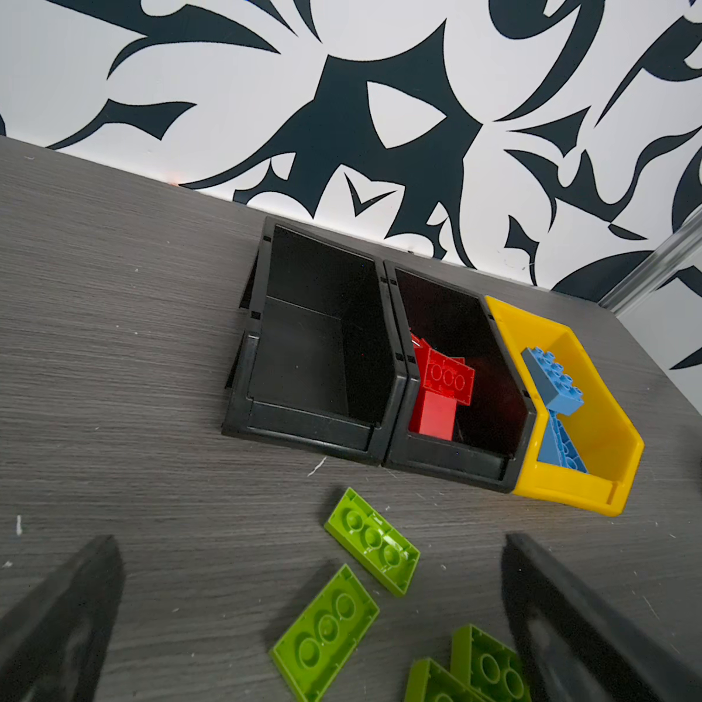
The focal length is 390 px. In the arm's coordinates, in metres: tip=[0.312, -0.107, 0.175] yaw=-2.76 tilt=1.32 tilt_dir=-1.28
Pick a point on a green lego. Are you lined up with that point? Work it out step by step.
Green lego: pixel (357, 525)
Spot straight below the gripper: (186, 687)
Gap right in the picture ≈ 0.098 m
Gap up in the picture ≈ 0.086 m
Picture right, in the arm's axes = (cos(yaw), sin(yaw)) = (cos(-2.76), sin(-2.76)) = (-0.928, -0.372)
Picture up, in the arm's axes = (-sin(yaw), cos(yaw)) = (0.372, -0.928)
Move = gap right × picture right + gap up × picture up = 0.098 × (-0.928, -0.372) + 0.086 × (0.372, -0.928) = (-0.059, -0.116) m
Goal = tip + move = (0.312, -0.107) + (-0.059, -0.116) = (0.253, -0.223) m
Length of the move = √((-0.059)² + (-0.116)²) = 0.130 m
Lined up (within 0.02 m)? 0.130 ≥ 0.02, so no
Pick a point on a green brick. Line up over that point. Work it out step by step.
Green brick: pixel (485, 666)
Spot straight below the gripper: (186, 687)
Gap right in the picture ≈ 0.177 m
Gap up in the picture ≈ 0.015 m
Picture right, in the arm's axes = (cos(yaw), sin(yaw)) = (cos(-2.76), sin(-2.76)) = (-0.928, -0.372)
Picture up, in the arm's axes = (-sin(yaw), cos(yaw)) = (0.372, -0.928)
Move = gap right × picture right + gap up × picture up = 0.177 × (-0.928, -0.372) + 0.015 × (0.372, -0.928) = (-0.159, -0.080) m
Goal = tip + move = (0.312, -0.107) + (-0.159, -0.080) = (0.153, -0.187) m
Length of the move = √((-0.159)² + (-0.080)²) = 0.178 m
Already lined up (within 0.02 m)? 0.178 ≥ 0.02, so no
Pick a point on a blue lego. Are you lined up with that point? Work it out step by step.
Blue lego: pixel (559, 396)
Spot straight below the gripper: (186, 687)
Gap right in the picture ≈ 0.285 m
Gap up in the picture ≈ 0.196 m
Picture right, in the arm's axes = (cos(yaw), sin(yaw)) = (cos(-2.76), sin(-2.76)) = (-0.928, -0.372)
Picture up, in the arm's axes = (-sin(yaw), cos(yaw)) = (0.372, -0.928)
Move = gap right × picture right + gap up × picture up = 0.285 × (-0.928, -0.372) + 0.196 × (0.372, -0.928) = (-0.192, -0.288) m
Goal = tip + move = (0.312, -0.107) + (-0.192, -0.288) = (0.120, -0.395) m
Length of the move = √((-0.192)² + (-0.288)²) = 0.346 m
Lined up (within 0.02 m)? 0.346 ≥ 0.02, so no
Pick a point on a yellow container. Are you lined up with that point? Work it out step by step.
Yellow container: pixel (602, 432)
Spot straight below the gripper: (186, 687)
Gap right in the picture ≈ 0.347 m
Gap up in the picture ≈ 0.184 m
Picture right, in the arm's axes = (cos(yaw), sin(yaw)) = (cos(-2.76), sin(-2.76)) = (-0.928, -0.372)
Picture up, in the arm's axes = (-sin(yaw), cos(yaw)) = (0.372, -0.928)
Move = gap right × picture right + gap up × picture up = 0.347 × (-0.928, -0.372) + 0.184 × (0.372, -0.928) = (-0.254, -0.300) m
Goal = tip + move = (0.312, -0.107) + (-0.254, -0.300) = (0.058, -0.407) m
Length of the move = √((-0.254)² + (-0.300)²) = 0.393 m
Lined up (within 0.02 m)? 0.393 ≥ 0.02, so no
